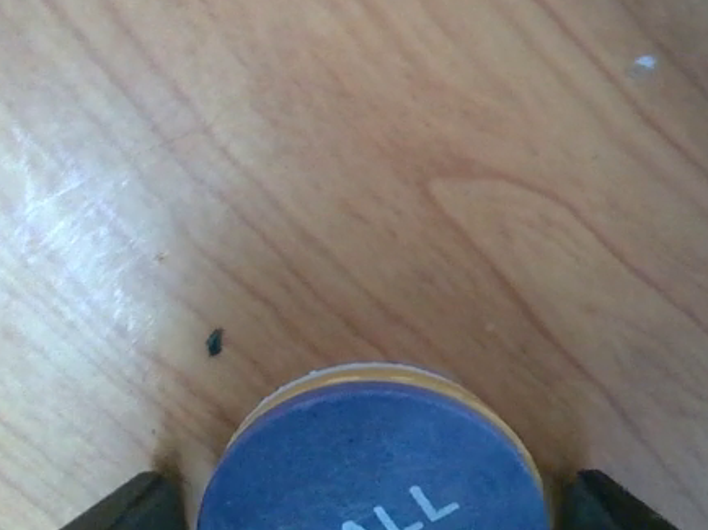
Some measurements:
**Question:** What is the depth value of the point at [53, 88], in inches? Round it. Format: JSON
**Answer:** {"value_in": 3}

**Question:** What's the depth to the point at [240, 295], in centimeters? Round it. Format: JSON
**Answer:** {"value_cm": 9}

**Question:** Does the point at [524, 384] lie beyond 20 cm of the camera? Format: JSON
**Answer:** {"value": false}

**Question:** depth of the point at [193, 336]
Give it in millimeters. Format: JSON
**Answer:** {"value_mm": 89}

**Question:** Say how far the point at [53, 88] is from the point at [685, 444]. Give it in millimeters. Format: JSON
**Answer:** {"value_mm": 100}

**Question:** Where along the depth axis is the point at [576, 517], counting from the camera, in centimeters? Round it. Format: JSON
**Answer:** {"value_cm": 8}

